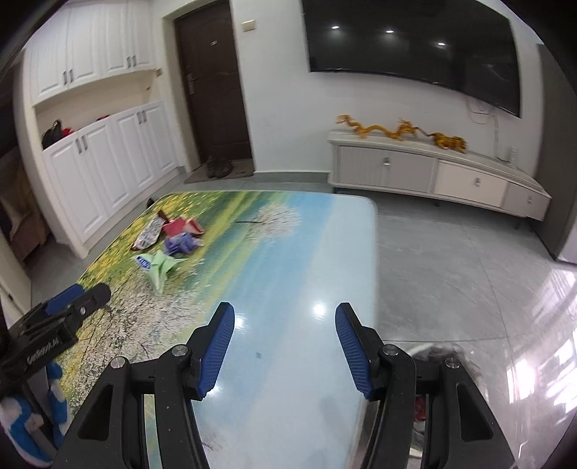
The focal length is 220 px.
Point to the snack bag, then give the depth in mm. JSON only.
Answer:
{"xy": [148, 235], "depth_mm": 384}

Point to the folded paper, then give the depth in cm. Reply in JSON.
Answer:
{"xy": [161, 267], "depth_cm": 29.7}

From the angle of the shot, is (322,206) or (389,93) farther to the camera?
(389,93)

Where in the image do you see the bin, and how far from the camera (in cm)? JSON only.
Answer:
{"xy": [433, 354], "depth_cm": 33.9}

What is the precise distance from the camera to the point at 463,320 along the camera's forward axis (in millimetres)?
628

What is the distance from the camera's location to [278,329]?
239 millimetres

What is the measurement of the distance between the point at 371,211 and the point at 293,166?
1.275 meters

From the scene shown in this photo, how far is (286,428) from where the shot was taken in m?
0.153

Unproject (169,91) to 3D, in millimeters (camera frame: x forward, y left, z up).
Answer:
(1614, 1189, 1648)

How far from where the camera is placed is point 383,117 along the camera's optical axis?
3.636ft

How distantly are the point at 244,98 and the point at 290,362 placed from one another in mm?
1616

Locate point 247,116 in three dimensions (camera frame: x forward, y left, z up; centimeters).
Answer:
(135.9, 26.4, 96.4)

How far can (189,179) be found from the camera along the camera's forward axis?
2.031 meters

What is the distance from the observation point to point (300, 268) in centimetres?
30.8

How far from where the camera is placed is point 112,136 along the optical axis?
49.71 inches

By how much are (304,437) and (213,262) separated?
27.4 cm

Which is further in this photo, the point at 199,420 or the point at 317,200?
the point at 317,200

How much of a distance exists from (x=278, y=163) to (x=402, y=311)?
4.295 feet

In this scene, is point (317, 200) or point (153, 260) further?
point (317, 200)

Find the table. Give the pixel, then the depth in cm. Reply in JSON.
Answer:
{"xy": [325, 253], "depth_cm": 32.5}

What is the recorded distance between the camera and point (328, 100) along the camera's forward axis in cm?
114.7

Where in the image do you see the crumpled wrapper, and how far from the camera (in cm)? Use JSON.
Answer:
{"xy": [180, 244], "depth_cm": 35.2}
